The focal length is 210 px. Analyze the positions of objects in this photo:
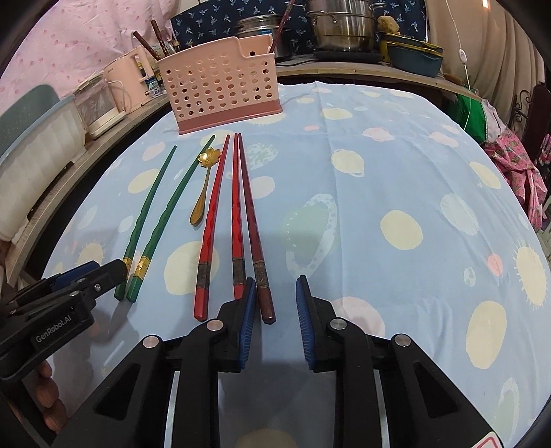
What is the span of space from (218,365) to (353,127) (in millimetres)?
286

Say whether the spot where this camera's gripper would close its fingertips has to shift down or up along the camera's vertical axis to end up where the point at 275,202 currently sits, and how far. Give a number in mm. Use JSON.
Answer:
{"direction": "up", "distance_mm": 60}

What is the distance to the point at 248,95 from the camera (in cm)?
28.8

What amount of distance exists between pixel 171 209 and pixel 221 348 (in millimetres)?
161

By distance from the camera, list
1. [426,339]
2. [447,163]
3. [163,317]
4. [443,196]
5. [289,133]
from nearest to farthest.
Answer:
[426,339], [163,317], [443,196], [447,163], [289,133]

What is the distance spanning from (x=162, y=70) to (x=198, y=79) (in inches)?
2.69

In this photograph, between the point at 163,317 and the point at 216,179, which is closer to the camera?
the point at 163,317

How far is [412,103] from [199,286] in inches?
18.96

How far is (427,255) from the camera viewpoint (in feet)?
0.40

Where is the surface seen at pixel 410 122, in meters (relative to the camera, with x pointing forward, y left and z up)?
(0.252, -0.206, 0.170)

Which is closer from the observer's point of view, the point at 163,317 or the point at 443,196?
the point at 163,317

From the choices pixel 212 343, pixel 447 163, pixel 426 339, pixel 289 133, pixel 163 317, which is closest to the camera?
pixel 212 343

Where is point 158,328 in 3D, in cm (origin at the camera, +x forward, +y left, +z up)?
(11.9, 8.1, -6.6)

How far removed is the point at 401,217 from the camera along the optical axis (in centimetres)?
14.4

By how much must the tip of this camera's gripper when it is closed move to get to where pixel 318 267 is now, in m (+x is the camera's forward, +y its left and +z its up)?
(0.003, -0.025, 0.014)

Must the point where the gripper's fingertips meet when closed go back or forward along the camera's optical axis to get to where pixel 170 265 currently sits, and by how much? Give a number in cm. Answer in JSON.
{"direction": "forward", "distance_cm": 2.2}

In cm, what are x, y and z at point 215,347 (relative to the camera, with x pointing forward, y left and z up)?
(6.8, 2.3, -4.2)

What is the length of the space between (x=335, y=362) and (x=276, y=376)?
4.8cm

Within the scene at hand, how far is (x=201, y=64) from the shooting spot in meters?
0.23

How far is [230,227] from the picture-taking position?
165mm

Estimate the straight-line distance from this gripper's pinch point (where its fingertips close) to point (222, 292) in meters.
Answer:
0.04

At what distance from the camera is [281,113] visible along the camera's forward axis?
11.97 inches

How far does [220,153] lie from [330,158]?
0.418ft

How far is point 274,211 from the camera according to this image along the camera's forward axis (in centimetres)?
16.8

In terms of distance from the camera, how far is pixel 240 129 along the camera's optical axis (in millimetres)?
281

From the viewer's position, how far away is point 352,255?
0.13 metres
